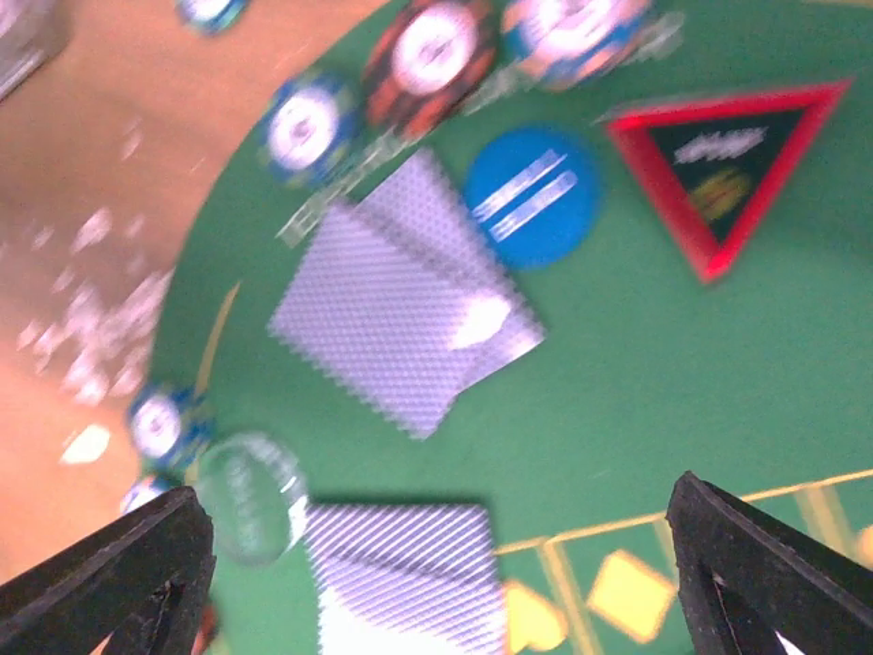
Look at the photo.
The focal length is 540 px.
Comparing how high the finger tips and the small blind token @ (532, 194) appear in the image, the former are lower.
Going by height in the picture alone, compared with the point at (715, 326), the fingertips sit lower.
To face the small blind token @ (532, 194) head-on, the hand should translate 3.2 centimetres right and 3.2 centimetres up.
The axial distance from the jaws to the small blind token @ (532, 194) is 11.8 centimetres.
